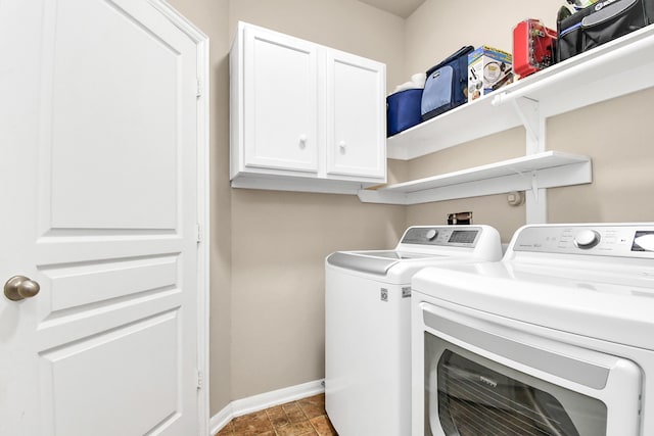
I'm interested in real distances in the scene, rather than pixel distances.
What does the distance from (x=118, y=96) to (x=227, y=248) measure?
937 millimetres

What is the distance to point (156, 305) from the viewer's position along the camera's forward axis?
52.4 inches

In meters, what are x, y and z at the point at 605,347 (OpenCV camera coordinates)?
(0.50, 0.24, 0.56)

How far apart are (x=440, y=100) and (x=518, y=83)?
50 centimetres

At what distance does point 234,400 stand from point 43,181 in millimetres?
1535

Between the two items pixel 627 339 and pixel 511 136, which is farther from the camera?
pixel 511 136

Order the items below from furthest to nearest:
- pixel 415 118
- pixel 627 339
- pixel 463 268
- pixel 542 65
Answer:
1. pixel 415 118
2. pixel 542 65
3. pixel 463 268
4. pixel 627 339

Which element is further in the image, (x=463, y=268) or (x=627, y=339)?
(x=463, y=268)

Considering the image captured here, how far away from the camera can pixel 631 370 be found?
527 mm

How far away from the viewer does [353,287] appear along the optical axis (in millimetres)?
1401

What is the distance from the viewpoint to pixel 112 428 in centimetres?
114

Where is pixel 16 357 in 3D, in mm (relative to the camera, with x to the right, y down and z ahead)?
(-867, 391, 864)

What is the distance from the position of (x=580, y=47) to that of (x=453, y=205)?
1.02 metres

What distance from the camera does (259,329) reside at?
76.0 inches

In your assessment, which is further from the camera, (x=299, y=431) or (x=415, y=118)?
(x=415, y=118)

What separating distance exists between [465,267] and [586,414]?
0.52 m

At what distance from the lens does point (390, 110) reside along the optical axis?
2.11 metres

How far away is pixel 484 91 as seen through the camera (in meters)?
1.52

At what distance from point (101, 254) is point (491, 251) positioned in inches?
61.9

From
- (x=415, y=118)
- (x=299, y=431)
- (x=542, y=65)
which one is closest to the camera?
(x=542, y=65)

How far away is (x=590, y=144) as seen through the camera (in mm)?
1346

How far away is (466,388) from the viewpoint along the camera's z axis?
0.87 meters

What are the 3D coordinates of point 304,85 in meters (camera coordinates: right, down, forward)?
(-0.13, -0.74, 1.73)
